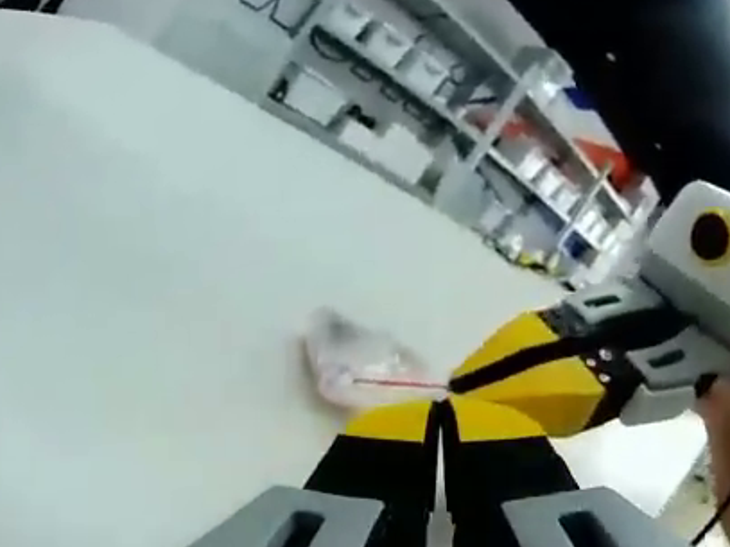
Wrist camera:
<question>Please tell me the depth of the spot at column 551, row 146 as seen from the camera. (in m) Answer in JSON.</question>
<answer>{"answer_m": 3.43}</answer>
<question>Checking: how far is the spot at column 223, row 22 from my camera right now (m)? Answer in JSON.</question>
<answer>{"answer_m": 2.12}</answer>
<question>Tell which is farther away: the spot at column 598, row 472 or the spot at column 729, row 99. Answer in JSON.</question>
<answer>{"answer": "spot at column 729, row 99"}</answer>
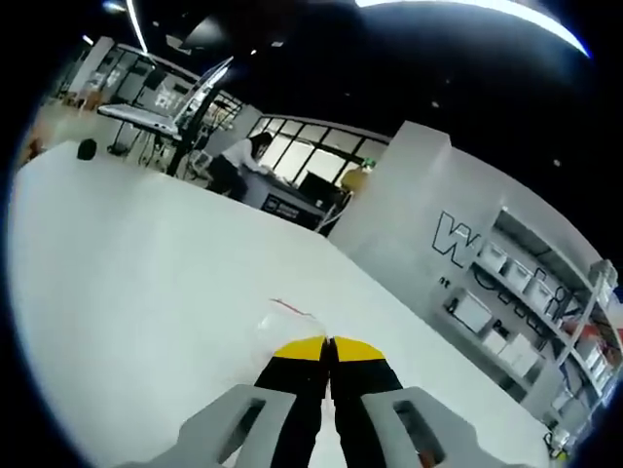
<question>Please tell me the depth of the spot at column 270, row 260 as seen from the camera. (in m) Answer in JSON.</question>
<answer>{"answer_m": 0.44}</answer>
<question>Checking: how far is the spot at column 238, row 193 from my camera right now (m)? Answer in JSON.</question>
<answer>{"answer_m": 2.33}</answer>
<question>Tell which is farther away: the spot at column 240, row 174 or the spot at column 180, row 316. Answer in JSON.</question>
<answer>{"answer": "spot at column 240, row 174"}</answer>
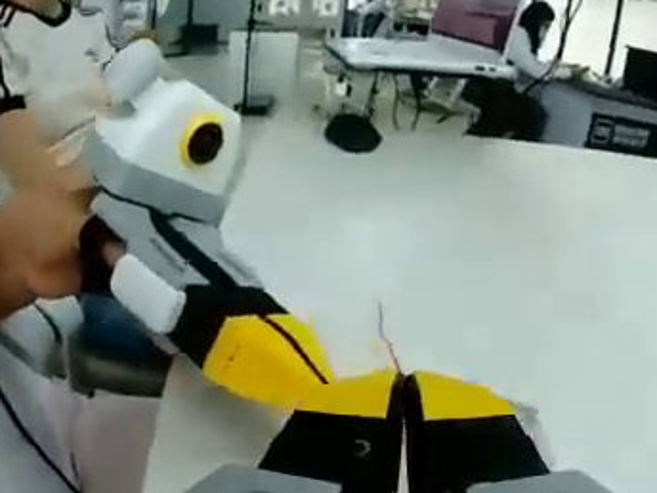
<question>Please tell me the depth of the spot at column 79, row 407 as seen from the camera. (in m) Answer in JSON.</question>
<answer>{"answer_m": 0.32}</answer>
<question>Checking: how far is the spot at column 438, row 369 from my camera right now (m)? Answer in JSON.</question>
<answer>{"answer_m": 0.23}</answer>
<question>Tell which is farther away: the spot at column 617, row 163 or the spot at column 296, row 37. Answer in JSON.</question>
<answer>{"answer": "spot at column 296, row 37"}</answer>
